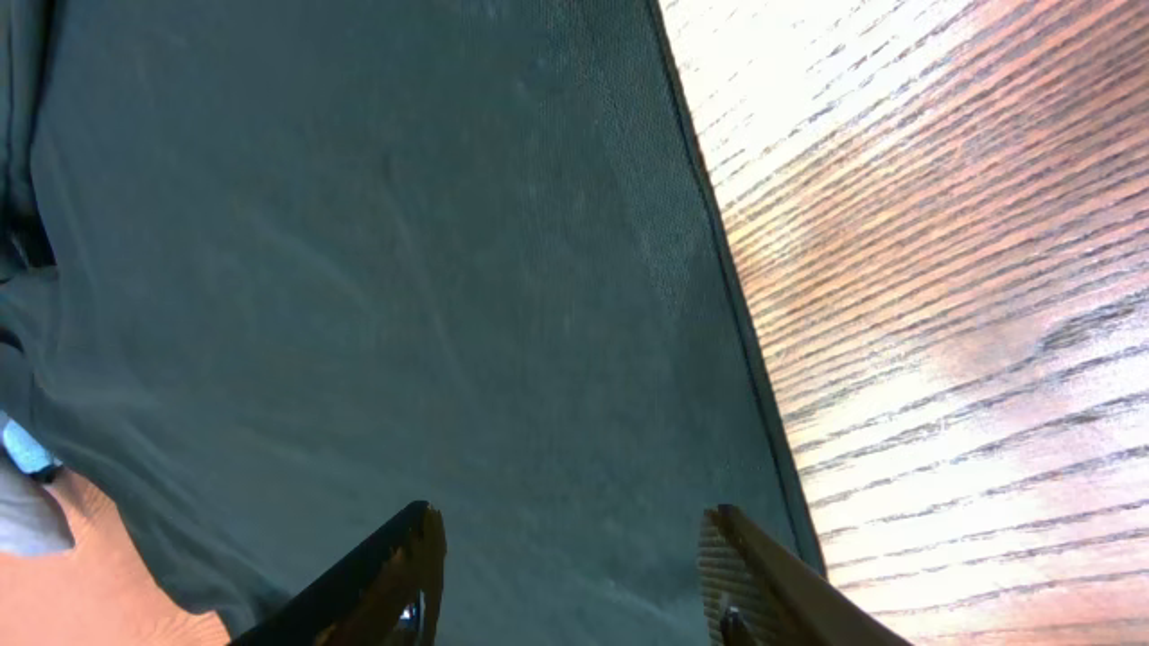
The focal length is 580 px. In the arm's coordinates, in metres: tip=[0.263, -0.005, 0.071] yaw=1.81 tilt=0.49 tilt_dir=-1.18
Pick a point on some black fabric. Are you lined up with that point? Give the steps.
Black fabric: pixel (385, 304)
Spot straight below the gripper: (711, 321)
Error right in the image ≈ -0.125 m
Error up in the image ≈ -0.025 m (as if seen from straight overhead; perspective puts the point's pixel above the landing spot)
Image right, in the arm's axes = (cos(yaw), sin(yaw)) = (cos(1.81), sin(1.81)) = (-0.237, 0.972)
Image up, in the arm's axes = (-sin(yaw), cos(yaw)) = (-0.972, -0.237)
Move = error right · image right + error up · image up = -0.125 · (-0.237, 0.972) + (-0.025) · (-0.972, -0.237) = (0.054, -0.116) m
Goal = tip + move = (0.263, -0.005) + (0.054, -0.116) = (0.317, -0.121) m
Length of the move = √(0.054² + (-0.116)²) = 0.128 m
Lined up (within 0.02 m)? 0.128 ≥ 0.02, so no
